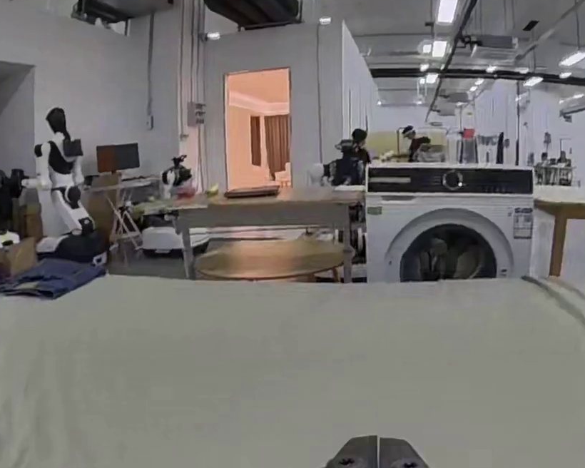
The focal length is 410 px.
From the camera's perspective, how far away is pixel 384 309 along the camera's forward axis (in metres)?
0.774

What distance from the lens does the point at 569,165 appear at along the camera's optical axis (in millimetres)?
6002

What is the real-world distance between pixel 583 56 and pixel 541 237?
7.648m

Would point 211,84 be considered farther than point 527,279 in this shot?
Yes

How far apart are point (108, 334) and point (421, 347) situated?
1.901 ft

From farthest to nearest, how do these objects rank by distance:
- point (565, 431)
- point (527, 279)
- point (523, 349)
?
point (527, 279), point (523, 349), point (565, 431)

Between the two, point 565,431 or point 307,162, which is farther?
point 307,162

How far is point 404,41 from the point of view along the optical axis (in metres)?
7.987

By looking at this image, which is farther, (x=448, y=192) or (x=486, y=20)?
(x=486, y=20)

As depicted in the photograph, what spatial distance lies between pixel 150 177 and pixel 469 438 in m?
5.430

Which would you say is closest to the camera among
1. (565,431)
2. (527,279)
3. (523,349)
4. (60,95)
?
(565,431)

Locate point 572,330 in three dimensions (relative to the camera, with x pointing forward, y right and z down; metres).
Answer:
(0.567, 0.476, 0.164)

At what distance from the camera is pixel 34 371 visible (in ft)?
1.899

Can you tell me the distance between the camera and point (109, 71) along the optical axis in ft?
17.806

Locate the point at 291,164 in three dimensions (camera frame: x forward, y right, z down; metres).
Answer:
(6.446, -0.035, -1.106)

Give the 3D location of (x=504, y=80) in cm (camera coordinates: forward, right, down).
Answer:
(678.8, 396.9, -308.0)

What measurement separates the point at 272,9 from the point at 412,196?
528.5cm

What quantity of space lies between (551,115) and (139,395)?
8.150m

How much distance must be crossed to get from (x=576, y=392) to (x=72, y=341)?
2.767 ft

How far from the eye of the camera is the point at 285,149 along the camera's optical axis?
6.876 m

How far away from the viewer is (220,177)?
6.731 meters

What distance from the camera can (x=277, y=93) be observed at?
6703 millimetres

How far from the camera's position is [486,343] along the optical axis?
57.5 centimetres
